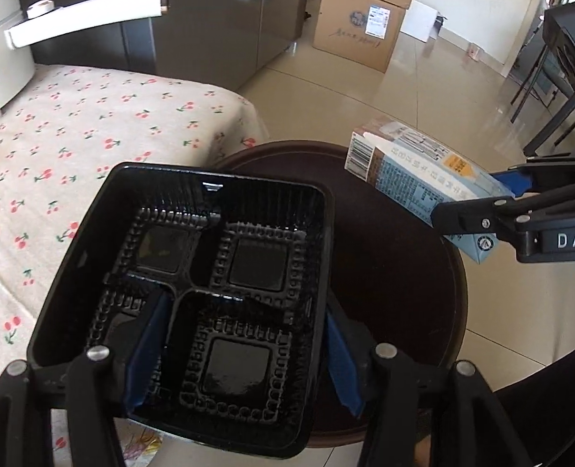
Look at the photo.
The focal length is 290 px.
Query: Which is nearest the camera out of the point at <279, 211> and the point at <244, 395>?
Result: The point at <244, 395> is nearer.
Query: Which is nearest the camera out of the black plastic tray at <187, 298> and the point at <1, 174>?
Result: The black plastic tray at <187, 298> is nearer.
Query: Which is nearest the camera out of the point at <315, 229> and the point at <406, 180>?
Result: The point at <315, 229> is nearer.
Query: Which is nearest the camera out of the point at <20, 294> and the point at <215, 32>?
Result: The point at <20, 294> is nearer.
